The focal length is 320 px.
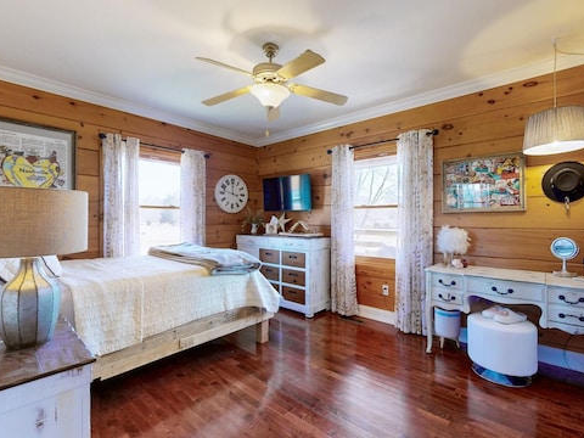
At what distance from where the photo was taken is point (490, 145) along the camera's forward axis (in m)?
2.87

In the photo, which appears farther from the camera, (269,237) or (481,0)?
(269,237)

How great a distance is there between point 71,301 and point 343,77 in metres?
2.68

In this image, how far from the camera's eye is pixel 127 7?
197cm

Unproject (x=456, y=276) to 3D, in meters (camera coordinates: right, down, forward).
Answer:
(1.38, 0.48, 2.62)

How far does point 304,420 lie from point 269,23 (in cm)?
251

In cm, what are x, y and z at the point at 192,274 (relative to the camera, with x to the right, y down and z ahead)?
(-77, 43, 250)

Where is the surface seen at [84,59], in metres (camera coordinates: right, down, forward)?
(-1.67, -1.29, 2.60)

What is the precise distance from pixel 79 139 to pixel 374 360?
3.55m

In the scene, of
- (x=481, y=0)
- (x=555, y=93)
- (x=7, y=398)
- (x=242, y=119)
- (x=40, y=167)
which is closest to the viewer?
(x=7, y=398)

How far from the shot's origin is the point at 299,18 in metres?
2.04

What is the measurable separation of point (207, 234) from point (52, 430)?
3.34m

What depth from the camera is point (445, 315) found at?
2781mm

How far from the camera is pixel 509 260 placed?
9.07 ft

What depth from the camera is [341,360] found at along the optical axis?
2.65 m

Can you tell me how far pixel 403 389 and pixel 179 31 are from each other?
2923 millimetres

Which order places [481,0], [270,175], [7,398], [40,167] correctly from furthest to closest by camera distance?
[270,175] → [40,167] → [481,0] → [7,398]

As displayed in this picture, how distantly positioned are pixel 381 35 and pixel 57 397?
261 cm

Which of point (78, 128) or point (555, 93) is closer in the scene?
point (555, 93)

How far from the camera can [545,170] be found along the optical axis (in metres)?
2.59

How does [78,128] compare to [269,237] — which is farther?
[269,237]

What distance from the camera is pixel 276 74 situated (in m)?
2.15

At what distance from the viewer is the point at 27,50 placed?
248 cm
